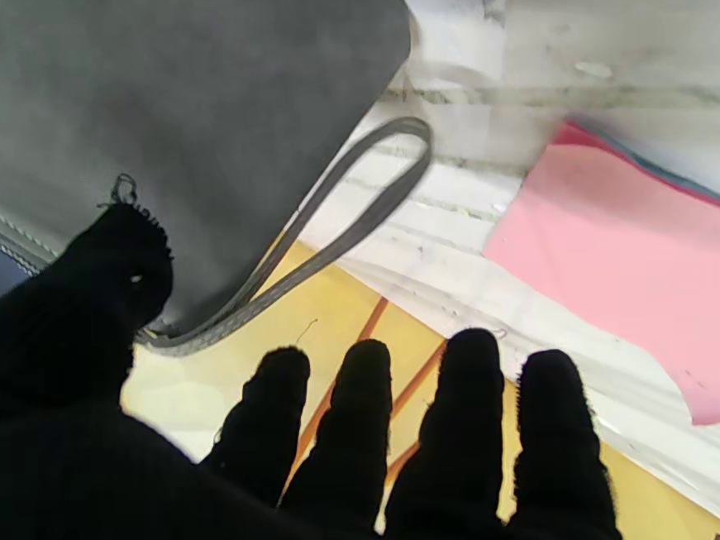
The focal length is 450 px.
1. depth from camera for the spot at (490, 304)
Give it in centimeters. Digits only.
38.9
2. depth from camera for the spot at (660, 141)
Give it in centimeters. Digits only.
17.7
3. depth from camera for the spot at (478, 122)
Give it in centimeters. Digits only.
22.2
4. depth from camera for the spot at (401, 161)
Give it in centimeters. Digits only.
28.3
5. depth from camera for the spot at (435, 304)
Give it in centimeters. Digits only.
47.6
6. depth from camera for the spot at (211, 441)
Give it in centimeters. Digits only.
47.5
